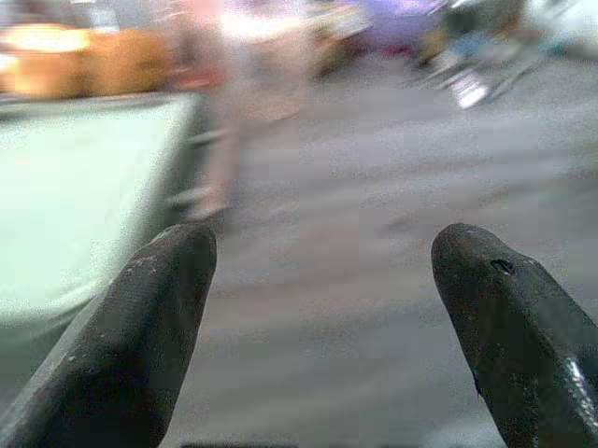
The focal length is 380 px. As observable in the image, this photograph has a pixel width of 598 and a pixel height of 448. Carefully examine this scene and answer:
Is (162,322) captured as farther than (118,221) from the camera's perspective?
No

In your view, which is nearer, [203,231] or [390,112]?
[203,231]

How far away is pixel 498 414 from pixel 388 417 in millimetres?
68

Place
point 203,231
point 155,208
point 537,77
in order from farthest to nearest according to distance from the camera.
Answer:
point 537,77
point 155,208
point 203,231

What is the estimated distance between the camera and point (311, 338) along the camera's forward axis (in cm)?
15.6

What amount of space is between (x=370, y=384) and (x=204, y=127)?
25.7cm

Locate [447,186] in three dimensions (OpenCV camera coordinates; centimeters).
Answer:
(9.4, -2.4, 24.4)

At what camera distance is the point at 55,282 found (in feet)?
0.518

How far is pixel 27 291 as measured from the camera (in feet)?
0.505

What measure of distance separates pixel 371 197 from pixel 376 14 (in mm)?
352

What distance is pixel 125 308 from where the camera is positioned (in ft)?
0.201

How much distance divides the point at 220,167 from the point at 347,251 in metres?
0.105

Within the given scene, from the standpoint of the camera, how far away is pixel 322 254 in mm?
197

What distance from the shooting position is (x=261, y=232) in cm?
21.2

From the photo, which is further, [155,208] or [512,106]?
[512,106]

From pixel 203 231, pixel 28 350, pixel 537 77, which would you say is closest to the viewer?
pixel 203 231

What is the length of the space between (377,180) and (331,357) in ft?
0.449

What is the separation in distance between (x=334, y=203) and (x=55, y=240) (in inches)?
5.88

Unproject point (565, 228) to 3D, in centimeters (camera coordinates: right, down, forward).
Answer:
(14.4, 0.3, 20.5)

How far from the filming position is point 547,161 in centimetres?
26.3

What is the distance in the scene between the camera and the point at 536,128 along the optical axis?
0.306m

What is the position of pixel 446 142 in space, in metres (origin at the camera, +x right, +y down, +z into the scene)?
(0.112, -0.062, 0.293)

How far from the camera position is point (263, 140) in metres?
0.306
